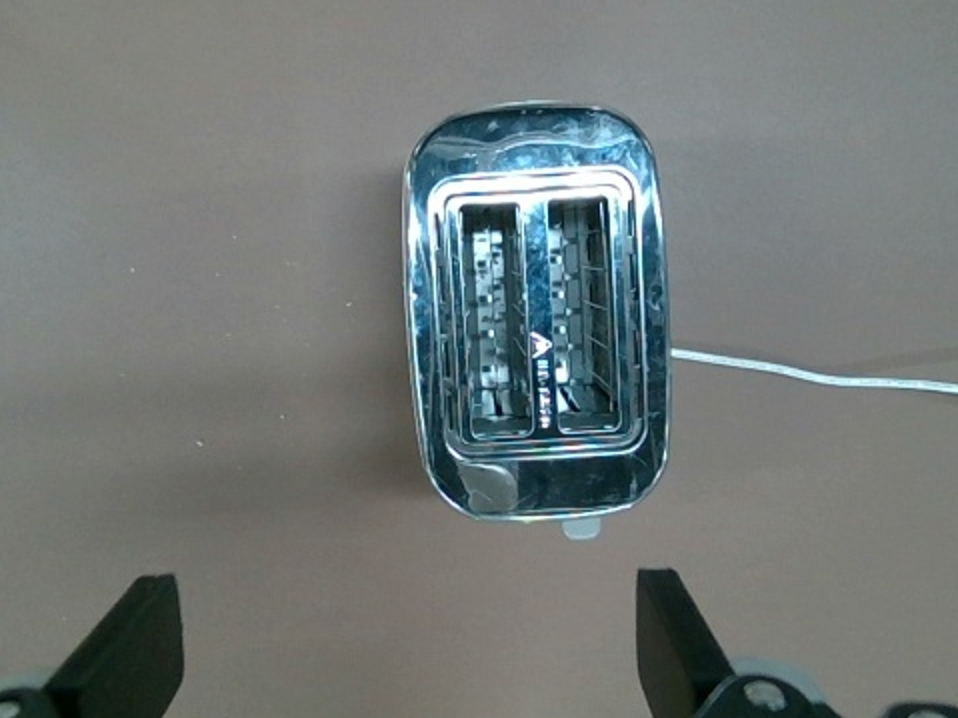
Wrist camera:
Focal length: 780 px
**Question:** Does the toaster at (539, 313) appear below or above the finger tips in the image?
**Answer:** above

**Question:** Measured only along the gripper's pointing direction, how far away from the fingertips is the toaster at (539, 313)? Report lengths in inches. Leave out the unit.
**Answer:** 11.8

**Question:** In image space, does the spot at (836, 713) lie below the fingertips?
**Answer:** yes

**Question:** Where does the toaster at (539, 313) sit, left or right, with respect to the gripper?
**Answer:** right

